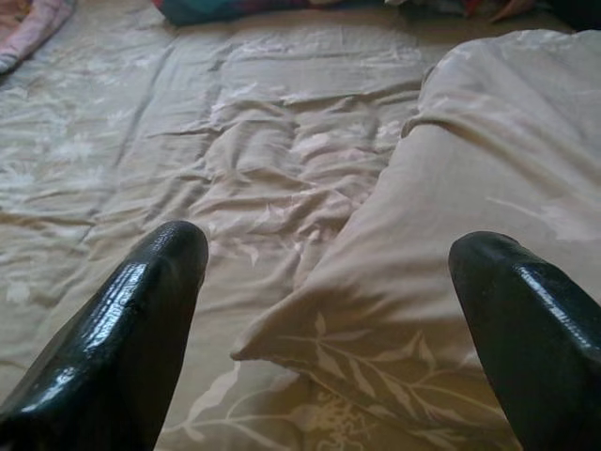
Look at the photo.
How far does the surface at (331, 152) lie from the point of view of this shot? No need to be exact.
About 59 cm.

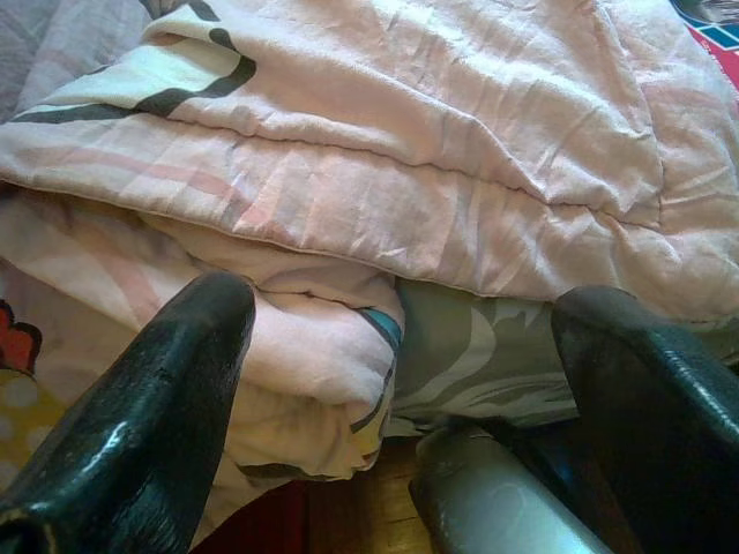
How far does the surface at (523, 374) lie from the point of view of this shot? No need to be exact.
About 29 cm.

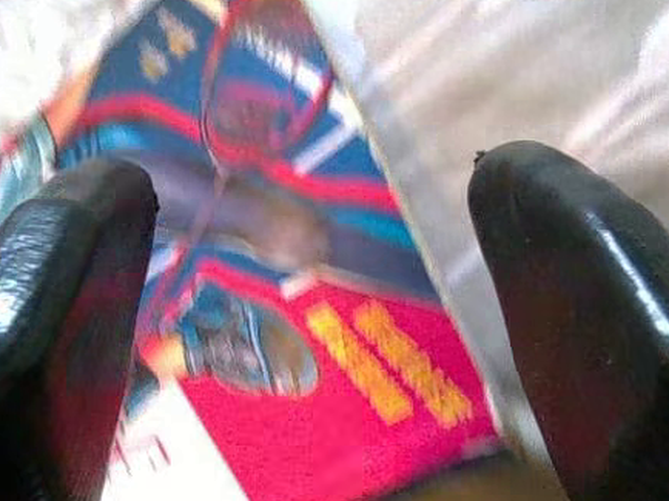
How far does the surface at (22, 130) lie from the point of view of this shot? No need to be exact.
About 21 cm.

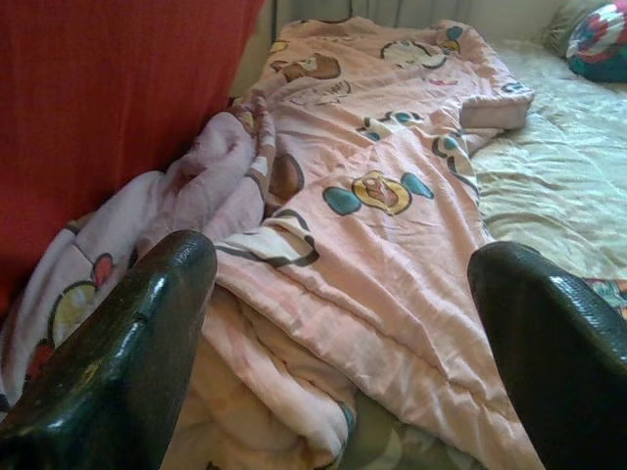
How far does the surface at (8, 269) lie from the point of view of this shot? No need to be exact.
About 31 cm.

